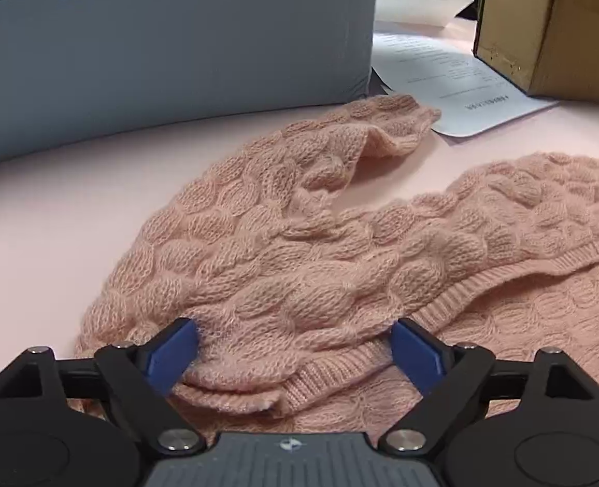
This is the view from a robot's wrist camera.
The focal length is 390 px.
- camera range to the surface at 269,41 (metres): 0.263
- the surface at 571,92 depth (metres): 0.355
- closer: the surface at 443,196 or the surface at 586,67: surface at 443,196
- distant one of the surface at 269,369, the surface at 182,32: surface at 182,32
